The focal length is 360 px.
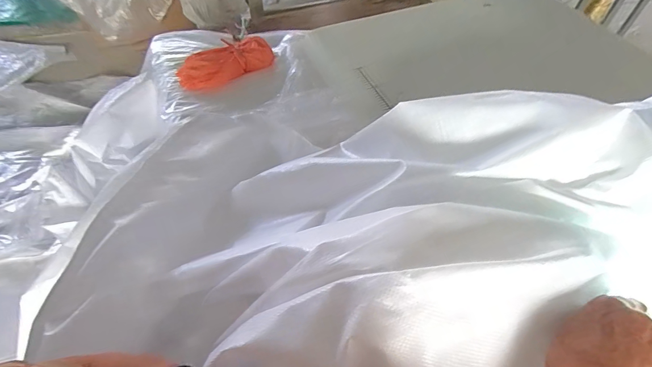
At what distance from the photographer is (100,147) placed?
989mm

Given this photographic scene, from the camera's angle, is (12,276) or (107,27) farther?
(107,27)

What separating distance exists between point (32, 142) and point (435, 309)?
5.152ft

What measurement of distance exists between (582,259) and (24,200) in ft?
4.78

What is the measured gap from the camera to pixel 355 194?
1.464ft

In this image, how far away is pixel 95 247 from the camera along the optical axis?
19.83 inches

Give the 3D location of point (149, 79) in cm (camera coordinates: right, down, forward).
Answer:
(-46.7, -27.4, 95.4)

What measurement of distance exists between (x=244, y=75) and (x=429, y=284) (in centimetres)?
82.2

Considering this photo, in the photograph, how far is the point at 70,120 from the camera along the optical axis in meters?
1.38

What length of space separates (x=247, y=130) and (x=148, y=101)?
37.7 centimetres

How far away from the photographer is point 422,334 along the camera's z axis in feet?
0.84

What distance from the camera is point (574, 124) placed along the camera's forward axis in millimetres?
359

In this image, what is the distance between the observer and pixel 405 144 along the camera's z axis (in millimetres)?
423

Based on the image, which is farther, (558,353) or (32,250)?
(32,250)

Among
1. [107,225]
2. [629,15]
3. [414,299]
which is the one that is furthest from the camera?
[629,15]

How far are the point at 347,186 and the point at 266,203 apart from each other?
0.16 m

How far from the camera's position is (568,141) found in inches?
14.04

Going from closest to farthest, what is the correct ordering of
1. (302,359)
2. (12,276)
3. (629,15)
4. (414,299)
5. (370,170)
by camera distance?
(414,299)
(302,359)
(370,170)
(12,276)
(629,15)

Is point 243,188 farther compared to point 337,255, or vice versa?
point 243,188

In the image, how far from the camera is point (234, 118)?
2.552 ft

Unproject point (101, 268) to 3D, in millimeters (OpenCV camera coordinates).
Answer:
(-309, 117, 497)

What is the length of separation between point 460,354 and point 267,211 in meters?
0.36

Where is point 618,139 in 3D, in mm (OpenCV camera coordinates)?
(291, -44, 358)
